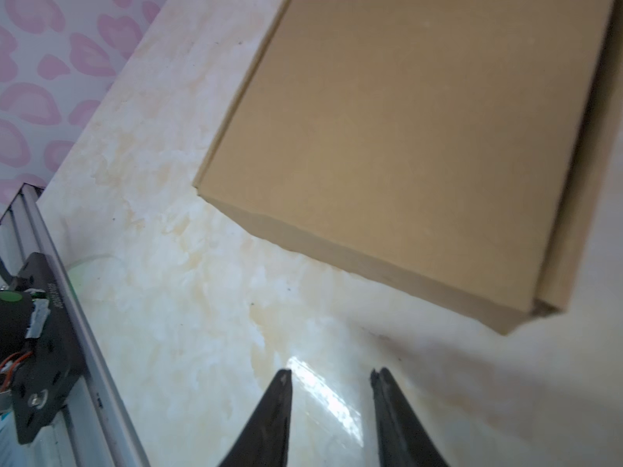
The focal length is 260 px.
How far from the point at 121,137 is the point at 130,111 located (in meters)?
0.038

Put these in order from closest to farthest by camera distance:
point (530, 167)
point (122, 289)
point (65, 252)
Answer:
1. point (530, 167)
2. point (122, 289)
3. point (65, 252)

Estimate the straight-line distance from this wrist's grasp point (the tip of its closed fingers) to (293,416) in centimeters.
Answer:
5.3

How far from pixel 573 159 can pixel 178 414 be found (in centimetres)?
22.1

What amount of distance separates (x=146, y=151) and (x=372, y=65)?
28.3cm

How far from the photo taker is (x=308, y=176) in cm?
10.6

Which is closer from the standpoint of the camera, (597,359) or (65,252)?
(597,359)

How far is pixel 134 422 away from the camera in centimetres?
18.5

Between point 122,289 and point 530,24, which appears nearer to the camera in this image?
point 530,24

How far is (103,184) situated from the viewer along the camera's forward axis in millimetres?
330

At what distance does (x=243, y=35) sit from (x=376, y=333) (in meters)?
0.300

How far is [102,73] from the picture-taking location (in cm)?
48.6

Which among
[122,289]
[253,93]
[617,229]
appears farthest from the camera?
[122,289]

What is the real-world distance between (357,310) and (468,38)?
0.115 m

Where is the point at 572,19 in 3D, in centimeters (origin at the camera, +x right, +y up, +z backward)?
(8.0, 6.1, -7.4)

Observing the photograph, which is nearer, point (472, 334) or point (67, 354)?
point (472, 334)

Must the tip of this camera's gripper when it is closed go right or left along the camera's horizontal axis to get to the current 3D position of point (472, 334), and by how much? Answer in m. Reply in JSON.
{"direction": "right", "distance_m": 0.061}

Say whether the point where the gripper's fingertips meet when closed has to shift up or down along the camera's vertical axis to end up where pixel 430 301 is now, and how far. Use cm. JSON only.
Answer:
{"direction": "up", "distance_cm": 2.2}

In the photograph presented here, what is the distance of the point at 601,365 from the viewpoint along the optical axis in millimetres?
83

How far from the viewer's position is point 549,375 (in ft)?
0.290

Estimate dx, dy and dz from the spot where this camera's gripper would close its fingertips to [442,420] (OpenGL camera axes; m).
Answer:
(0.047, -0.019, -0.006)

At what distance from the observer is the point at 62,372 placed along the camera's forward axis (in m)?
0.225

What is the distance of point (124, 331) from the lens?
221mm

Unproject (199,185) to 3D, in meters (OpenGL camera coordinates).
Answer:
(-0.056, 0.023, -0.136)

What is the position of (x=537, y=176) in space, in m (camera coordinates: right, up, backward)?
(0.062, 0.014, -0.066)

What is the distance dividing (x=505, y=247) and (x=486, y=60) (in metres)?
0.062

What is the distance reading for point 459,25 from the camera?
9.3 centimetres
